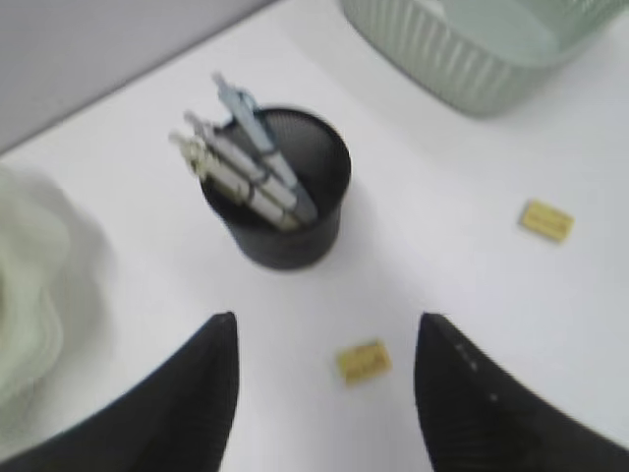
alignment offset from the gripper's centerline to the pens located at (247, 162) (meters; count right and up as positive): -0.039, +0.011
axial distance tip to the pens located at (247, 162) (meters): 0.150
